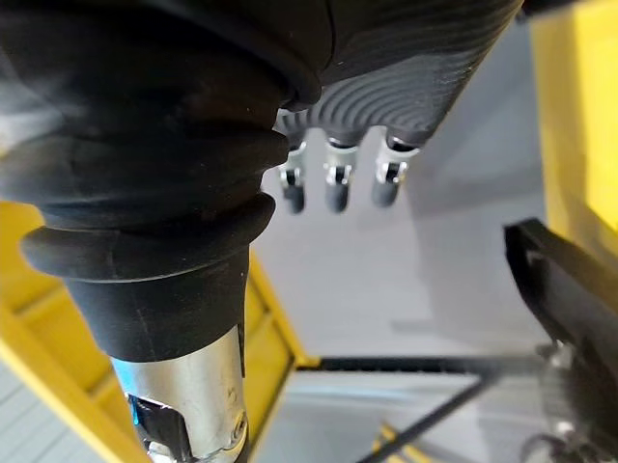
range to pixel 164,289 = 7.2 centimetres.
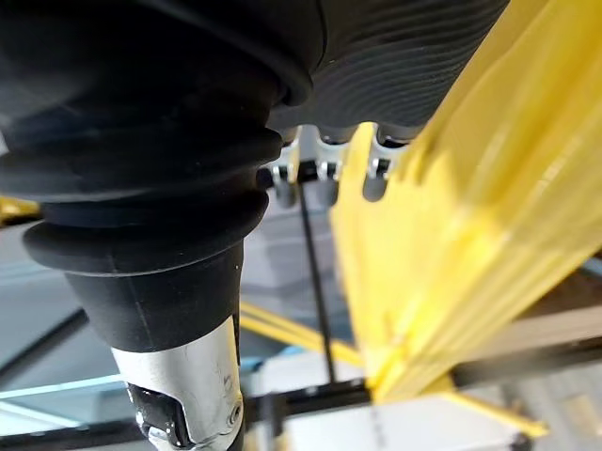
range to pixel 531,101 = 12.9 centimetres.
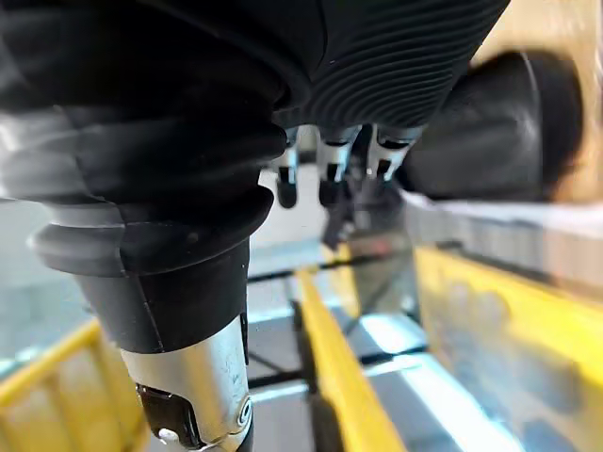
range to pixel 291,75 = 6.2 centimetres.
